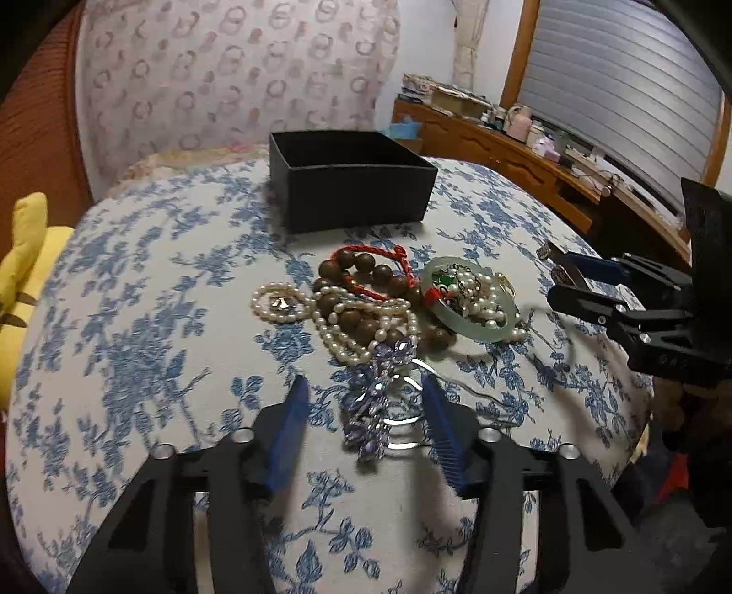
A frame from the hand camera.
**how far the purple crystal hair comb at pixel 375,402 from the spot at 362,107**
about 2319mm

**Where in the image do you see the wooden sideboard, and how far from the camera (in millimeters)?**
526,151, 1128mm

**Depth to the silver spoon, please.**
not in view

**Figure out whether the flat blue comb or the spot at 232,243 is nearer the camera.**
not in the image

